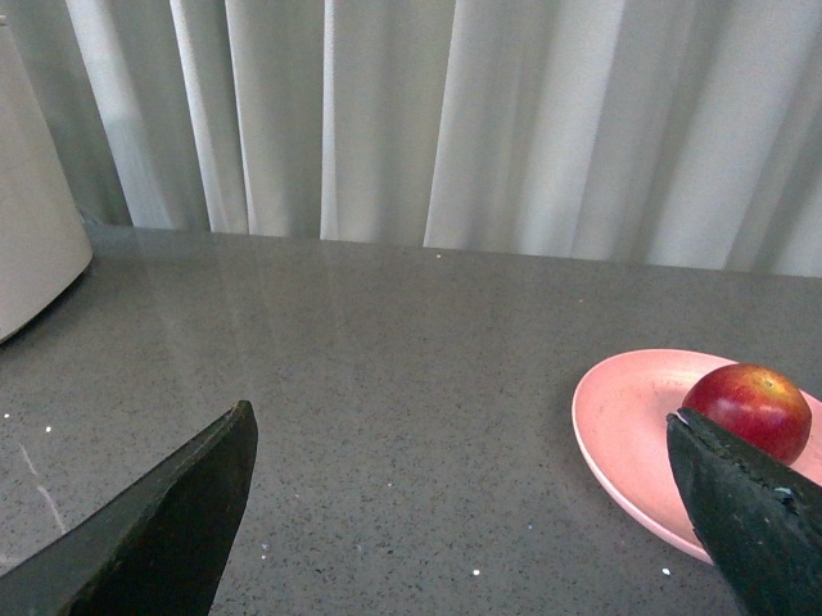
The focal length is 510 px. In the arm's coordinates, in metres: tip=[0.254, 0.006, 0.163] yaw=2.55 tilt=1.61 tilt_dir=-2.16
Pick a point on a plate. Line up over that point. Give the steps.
Plate: pixel (626, 394)
Spot straight below the gripper: below the image
Offset right in the image ≈ 0.193 m
Offset up in the image ≈ 0.294 m
Image right, in the arm's axes = (cos(yaw), sin(yaw)) = (cos(2.55), sin(2.55)) = (-0.830, 0.558)
Image up, in the arm's axes = (-sin(yaw), cos(yaw)) = (-0.558, -0.830)
Move = offset right · image right + offset up · image up = 0.193 · (-0.830, 0.558) + 0.294 · (-0.558, -0.830) = (-0.324, -0.136) m
Goal = tip + move = (0.254, 0.006) + (-0.324, -0.136) = (-0.070, -0.130) m
Distance to move = √((-0.324)² + (-0.136)²) = 0.351 m
Lined up before the move (within 0.02 m)? 0.351 ≥ 0.02, so no
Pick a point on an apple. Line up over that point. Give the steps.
Apple: pixel (749, 398)
Spot straight below the gripper: below the image
Offset right in the image ≈ 0.243 m
Offset up in the image ≈ 0.217 m
Image right, in the arm's axes = (cos(yaw), sin(yaw)) = (cos(2.55), sin(2.55)) = (-0.830, 0.558)
Image up, in the arm's axes = (-sin(yaw), cos(yaw)) = (-0.558, -0.830)
Move = offset right · image right + offset up · image up = 0.243 · (-0.830, 0.558) + 0.217 · (-0.558, -0.830) = (-0.323, -0.045) m
Goal = tip + move = (0.254, 0.006) + (-0.323, -0.045) = (-0.069, -0.039) m
Distance to move = √((-0.323)² + (-0.045)²) = 0.326 m
Lined up before the move (within 0.02 m)? 0.326 ≥ 0.02, so no
